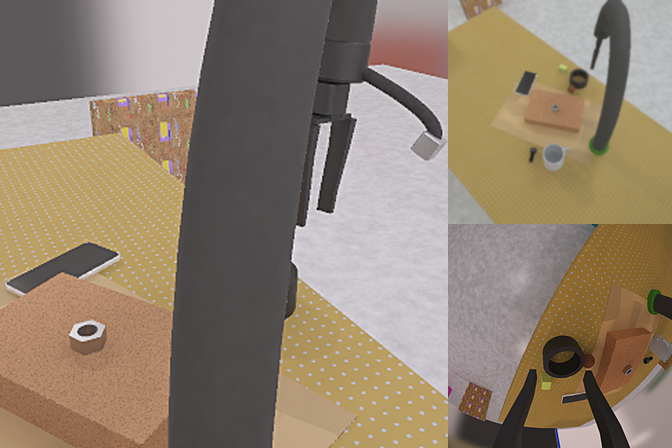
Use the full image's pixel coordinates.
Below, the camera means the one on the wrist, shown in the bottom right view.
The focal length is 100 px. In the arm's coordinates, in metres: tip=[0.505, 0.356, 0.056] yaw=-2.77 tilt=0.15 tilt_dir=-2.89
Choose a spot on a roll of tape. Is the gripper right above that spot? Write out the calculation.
Roll of tape: at (566, 365)
Going straight down, the gripper lands at: (551, 333)
Offset right in the picture ≈ 0.041 m
Offset up in the picture ≈ -0.089 m
Picture right, in the arm's axes = (cos(yaw), sin(yaw)) = (cos(-2.77), sin(-2.77)) = (-0.932, -0.363)
Picture up, in the arm's axes = (-sin(yaw), cos(yaw)) = (0.363, -0.932)
Move = offset right · picture right + offset up · picture up = 0.041 · (-0.932, -0.363) + (-0.089) · (0.363, -0.932) = (-0.071, 0.068) m
Target = tip + move = (0.505, 0.356) + (-0.071, 0.068) = (0.434, 0.424) m
Distance to move = √((-0.071)² + 0.068²) = 0.098 m
Lined up (within 0.02 m)? 0.098 ≥ 0.02, so no
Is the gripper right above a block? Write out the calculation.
Block: at (545, 381)
Going straight down, the gripper lands at: (551, 333)
Offset right in the picture ≈ -0.018 m
Offset up in the picture ≈ -0.134 m
Picture right, in the arm's axes = (cos(yaw), sin(yaw)) = (cos(-2.77), sin(-2.77)) = (-0.932, -0.363)
Picture up, in the arm's axes = (-sin(yaw), cos(yaw)) = (0.363, -0.932)
Move = offset right · picture right + offset up · picture up = -0.018 · (-0.932, -0.363) + (-0.134) · (0.363, -0.932) = (-0.032, 0.131) m
Target = tip + move = (0.505, 0.356) + (-0.032, 0.131) = (0.473, 0.487) m
Distance to move = √((-0.032)² + 0.131²) = 0.135 m
Lined up (within 0.02 m)? 0.135 ≥ 0.02, so no
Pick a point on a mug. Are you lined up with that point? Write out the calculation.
Mug: at (661, 347)
Going straight down, the gripper lands at: (551, 333)
Offset right in the picture ≈ 0.438 m
Offset up in the picture ≈ -0.040 m
Picture right, in the arm's axes = (cos(yaw), sin(yaw)) = (cos(-2.77), sin(-2.77)) = (-0.932, -0.363)
Picture up, in the arm's axes = (-sin(yaw), cos(yaw)) = (0.363, -0.932)
Move = offset right · picture right + offset up · picture up = 0.438 · (-0.932, -0.363) + (-0.040) · (0.363, -0.932) = (-0.423, -0.122) m
Target = tip + move = (0.505, 0.356) + (-0.423, -0.122) = (0.082, 0.234) m
Distance to move = √((-0.423)² + (-0.122)²) = 0.440 m
Lined up (within 0.02 m)? 0.440 ≥ 0.02, so no
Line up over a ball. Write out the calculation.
Ball: at (589, 361)
Going straight down, the gripper lands at: (551, 333)
Offset right in the picture ≈ 0.096 m
Offset up in the picture ≈ -0.063 m
Picture right, in the arm's axes = (cos(yaw), sin(yaw)) = (cos(-2.77), sin(-2.77)) = (-0.932, -0.363)
Picture up, in the arm's axes = (-sin(yaw), cos(yaw)) = (0.363, -0.932)
Move = offset right · picture right + offset up · picture up = 0.096 · (-0.932, -0.363) + (-0.063) · (0.363, -0.932) = (-0.112, 0.024) m
Target = tip + move = (0.505, 0.356) + (-0.112, 0.024) = (0.393, 0.380) m
Distance to move = √((-0.112)² + 0.024²) = 0.115 m
Already lined up (within 0.02 m)? 0.115 ≥ 0.02, so no
